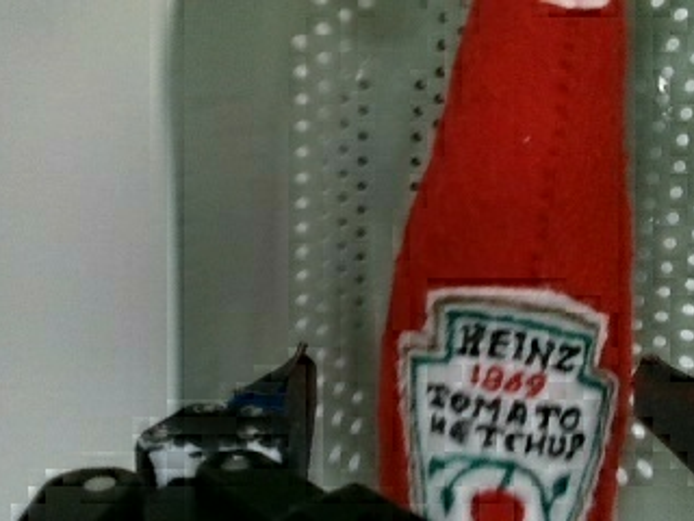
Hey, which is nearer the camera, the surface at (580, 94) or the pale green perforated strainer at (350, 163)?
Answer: the surface at (580, 94)
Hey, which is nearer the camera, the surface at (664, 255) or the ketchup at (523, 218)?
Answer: the ketchup at (523, 218)
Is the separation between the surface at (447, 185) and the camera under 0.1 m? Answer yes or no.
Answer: no
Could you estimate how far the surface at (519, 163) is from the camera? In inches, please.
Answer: 6.5 in
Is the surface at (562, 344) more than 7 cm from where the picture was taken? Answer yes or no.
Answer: yes
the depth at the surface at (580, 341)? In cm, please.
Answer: 16.6 cm
